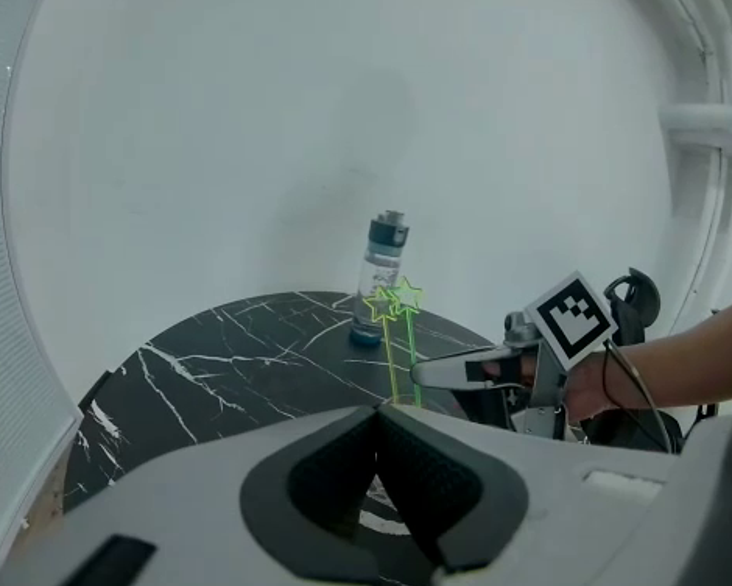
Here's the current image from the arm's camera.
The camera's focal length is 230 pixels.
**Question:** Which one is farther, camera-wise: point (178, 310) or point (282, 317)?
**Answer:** point (178, 310)

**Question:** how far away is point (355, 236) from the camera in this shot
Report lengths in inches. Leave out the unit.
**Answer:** 28.1

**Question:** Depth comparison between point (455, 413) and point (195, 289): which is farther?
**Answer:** point (195, 289)

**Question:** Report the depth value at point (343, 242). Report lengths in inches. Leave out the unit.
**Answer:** 28.2

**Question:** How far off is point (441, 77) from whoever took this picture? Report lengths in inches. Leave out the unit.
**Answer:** 21.4

